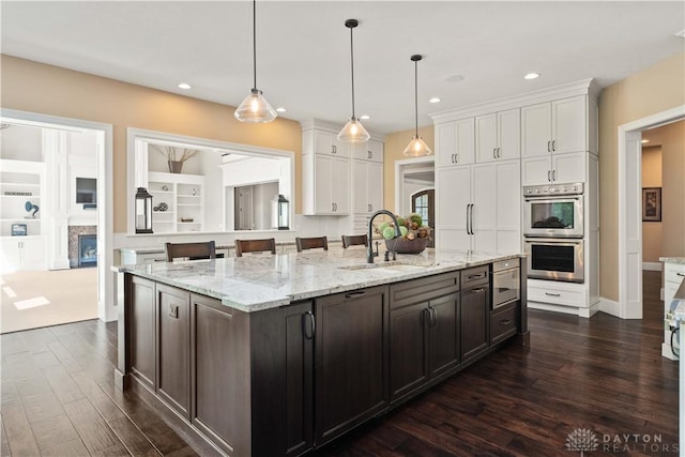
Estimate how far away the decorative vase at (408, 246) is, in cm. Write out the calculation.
Endpoints: (385, 244), (427, 245)
True size ≈ 35.3 cm
Apparent size = √((427 - 385)² + (245 - 244)²) = 42 px
Focal length ≈ 380 px
Distance from the camera = focal length · true size / apparent size = 380 · 35.3 / 42 = 319.4 cm
